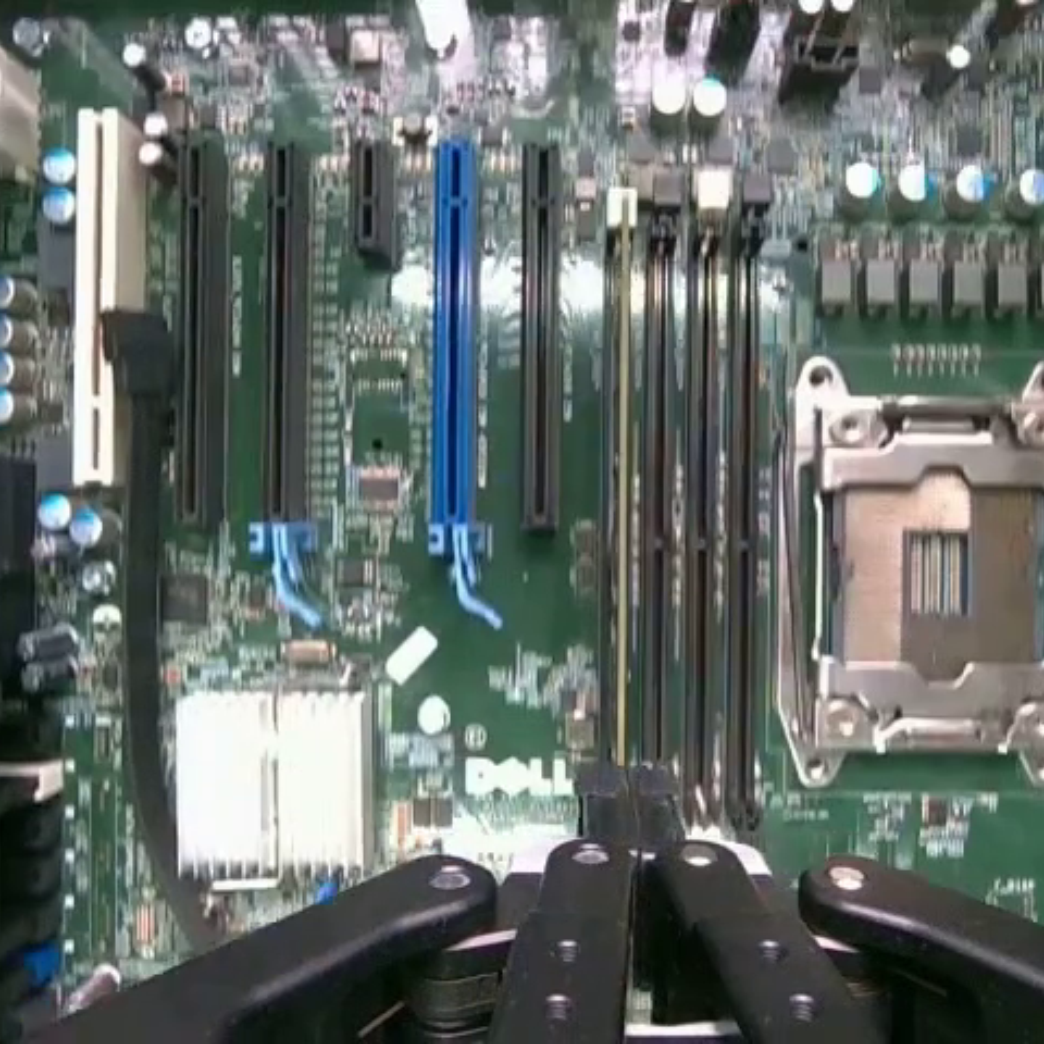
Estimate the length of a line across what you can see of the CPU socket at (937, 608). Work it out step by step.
True span ≈ 8.4 cm
Edges: (937, 399), (937, 751)
Span in pixels = 751 − 399 = 352 px
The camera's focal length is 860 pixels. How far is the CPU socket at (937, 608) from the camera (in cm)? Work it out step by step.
Depth = focal length × true span ÷ span in pixels = 860 × 8.4 ÷ 352 = 20.5 cm
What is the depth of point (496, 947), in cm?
9.5
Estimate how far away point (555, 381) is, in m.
0.21
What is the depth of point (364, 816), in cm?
20.1
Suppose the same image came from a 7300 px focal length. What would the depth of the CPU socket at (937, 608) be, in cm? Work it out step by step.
Depth = focal length × true span ÷ span in pixels = 7300 × 8.4 ÷ 352 = 174.2 cm
